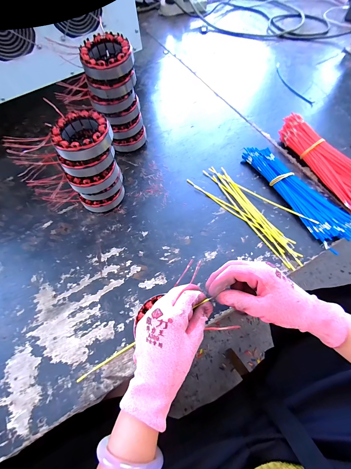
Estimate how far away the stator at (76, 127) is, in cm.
32.7
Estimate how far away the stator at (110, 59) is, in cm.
36.7
